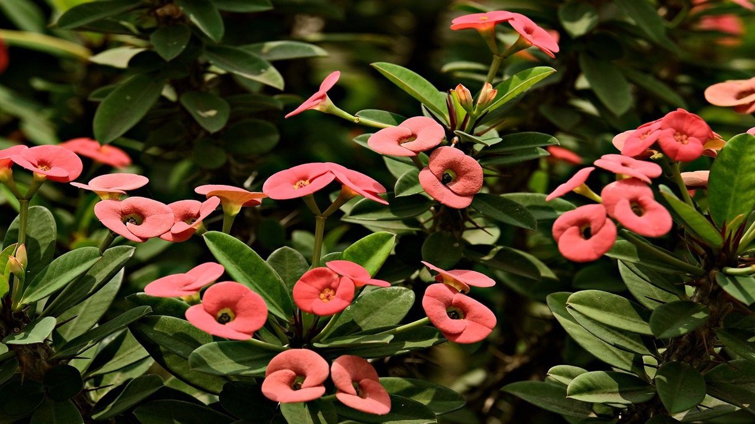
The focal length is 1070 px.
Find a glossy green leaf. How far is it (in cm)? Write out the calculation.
Location: (250, 271)
Opposite edges: (208, 231), (291, 311)
Apparent size = √((291 - 208)² + (311 - 231)²) = 115 px
Physical size ≈ 4.5 cm
Depth = focal length · physical size / apparent size = 1070 · 4.5 / 115 = 41.9 cm
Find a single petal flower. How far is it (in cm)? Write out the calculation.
Location: (135, 217)
Opposite edges: (94, 212), (172, 222)
Apparent size = √((172 - 94)² + (222 - 212)²) = 79 px
Physical size ≈ 3.0 cm
Depth = focal length · physical size / apparent size = 1070 · 3.0 / 79 = 40.6 cm
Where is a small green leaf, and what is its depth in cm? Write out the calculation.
Location: (678, 318)
Opposite edges: (650, 325), (709, 311)
Apparent size = √((709 - 650)² + (325 - 311)²) = 61 px
Physical size ≈ 2.3 cm
Depth = focal length · physical size / apparent size = 1070 · 2.3 / 61 = 40.3 cm
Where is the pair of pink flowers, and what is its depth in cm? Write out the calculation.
Location: (313, 376)
Opposite edges: (266, 371), (387, 392)
Apparent size = √((387 - 266)² + (392 - 371)²) = 123 px
Physical size ≈ 4.3 cm
Depth = focal length · physical size / apparent size = 1070 · 4.3 / 123 = 37.4 cm
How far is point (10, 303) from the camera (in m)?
0.420
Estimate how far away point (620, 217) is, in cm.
36.4
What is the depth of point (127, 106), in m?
0.563
